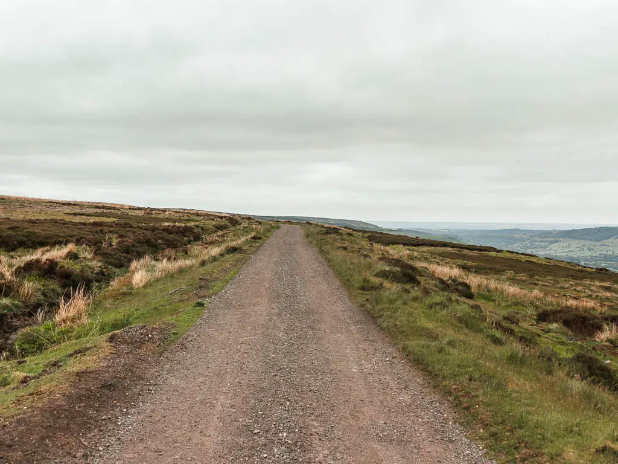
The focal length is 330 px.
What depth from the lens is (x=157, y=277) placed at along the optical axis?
1916 centimetres

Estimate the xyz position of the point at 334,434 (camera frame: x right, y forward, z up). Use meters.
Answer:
(0.42, 5.47, -3.31)

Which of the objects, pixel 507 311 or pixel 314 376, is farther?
pixel 507 311

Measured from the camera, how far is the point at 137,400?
637cm

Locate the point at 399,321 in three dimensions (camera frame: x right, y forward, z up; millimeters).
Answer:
(3052, 11203, -3012)

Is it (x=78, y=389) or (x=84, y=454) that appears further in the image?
(x=78, y=389)

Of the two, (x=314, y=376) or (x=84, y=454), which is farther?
(x=314, y=376)

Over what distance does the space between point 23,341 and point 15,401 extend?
573 centimetres

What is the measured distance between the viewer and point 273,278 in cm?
1839

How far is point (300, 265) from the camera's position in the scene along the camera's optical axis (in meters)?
22.8

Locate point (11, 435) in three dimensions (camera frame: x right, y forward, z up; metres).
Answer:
(-4.34, 4.86, -2.97)

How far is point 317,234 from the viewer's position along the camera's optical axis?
46.4m

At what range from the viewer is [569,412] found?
6.09 metres

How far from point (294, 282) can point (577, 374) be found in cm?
1189

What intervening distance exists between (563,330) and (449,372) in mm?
12322

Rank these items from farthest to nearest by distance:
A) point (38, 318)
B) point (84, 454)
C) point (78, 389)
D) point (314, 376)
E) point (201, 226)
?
point (201, 226) > point (38, 318) > point (314, 376) > point (78, 389) > point (84, 454)

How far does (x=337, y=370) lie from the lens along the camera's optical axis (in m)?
7.92

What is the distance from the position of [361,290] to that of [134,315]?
955 centimetres

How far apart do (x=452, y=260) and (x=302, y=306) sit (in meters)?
38.0

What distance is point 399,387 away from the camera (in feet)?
23.5

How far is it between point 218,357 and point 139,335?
2474 millimetres

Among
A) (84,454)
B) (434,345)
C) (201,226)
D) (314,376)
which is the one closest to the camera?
(84,454)

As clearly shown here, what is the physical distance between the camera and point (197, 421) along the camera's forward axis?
5.69 m
